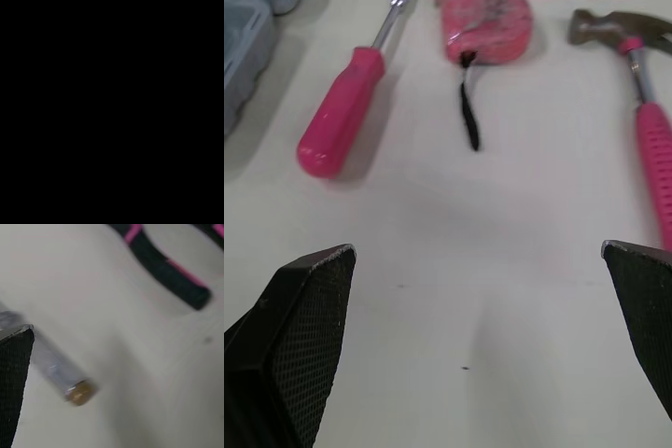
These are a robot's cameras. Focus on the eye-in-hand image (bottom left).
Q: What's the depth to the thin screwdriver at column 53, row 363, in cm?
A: 17.2cm
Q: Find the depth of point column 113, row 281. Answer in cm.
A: 18.9cm
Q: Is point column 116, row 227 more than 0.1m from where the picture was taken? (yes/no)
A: Yes
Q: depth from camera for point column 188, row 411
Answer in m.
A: 0.155m
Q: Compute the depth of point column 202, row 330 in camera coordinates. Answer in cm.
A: 17.0cm
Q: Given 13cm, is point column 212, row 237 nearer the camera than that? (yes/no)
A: No
